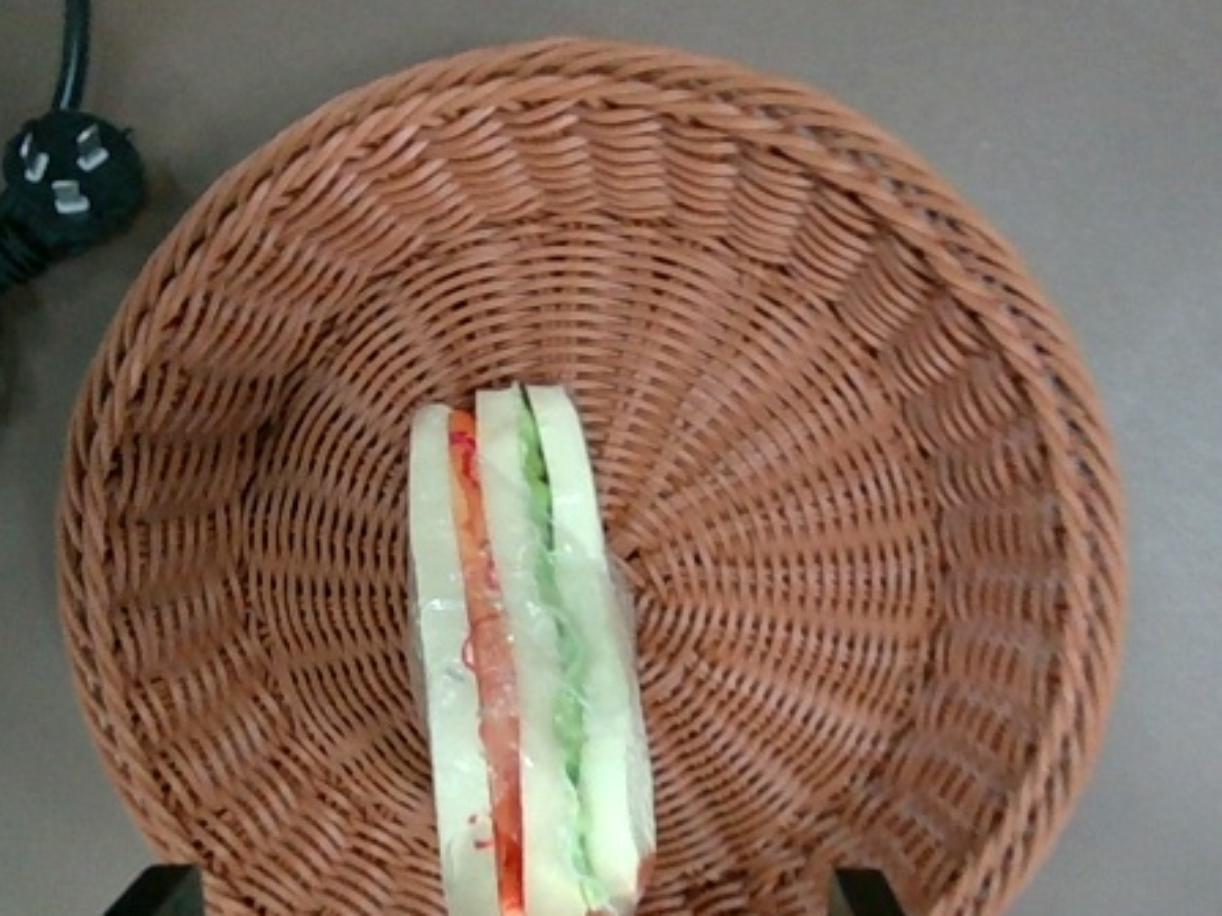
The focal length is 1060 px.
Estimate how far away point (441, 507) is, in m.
0.278
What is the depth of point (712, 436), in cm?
31.0
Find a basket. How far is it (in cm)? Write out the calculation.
Location: (870, 504)
Edge pixels: (136, 821), (1041, 299)
Apparent span = √((1041 − 136)² + (821 − 299)²) = 1045 px
Physical span ≈ 28.9 cm
Depth = focal length × physical span / apparent span = 1060 × 28.9 / 1045 = 29.3 cm
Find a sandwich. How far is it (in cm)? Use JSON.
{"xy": [526, 671], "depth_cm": 25.4}
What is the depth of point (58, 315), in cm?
33.9
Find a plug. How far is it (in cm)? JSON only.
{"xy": [72, 179], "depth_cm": 30.6}
